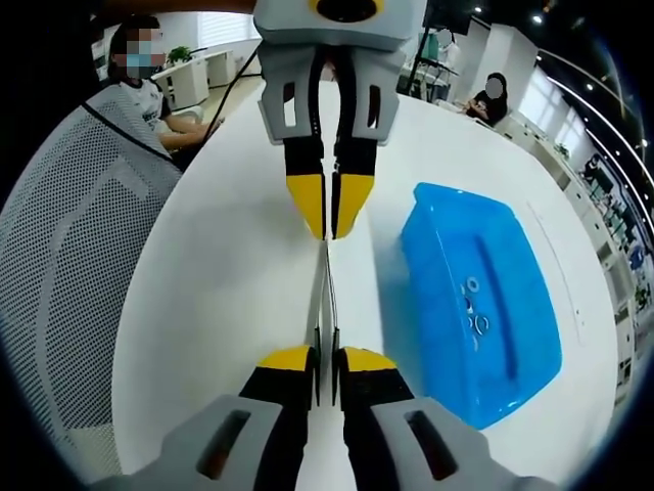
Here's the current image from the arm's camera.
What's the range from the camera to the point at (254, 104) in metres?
0.332 m
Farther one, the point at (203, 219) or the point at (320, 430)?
the point at (203, 219)
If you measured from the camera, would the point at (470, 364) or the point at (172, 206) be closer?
the point at (470, 364)
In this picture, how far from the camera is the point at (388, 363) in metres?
0.083 m
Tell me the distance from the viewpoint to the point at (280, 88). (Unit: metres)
0.091 m
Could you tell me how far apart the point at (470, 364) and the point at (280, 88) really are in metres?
0.174 m
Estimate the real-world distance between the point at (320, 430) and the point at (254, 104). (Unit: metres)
0.474 m
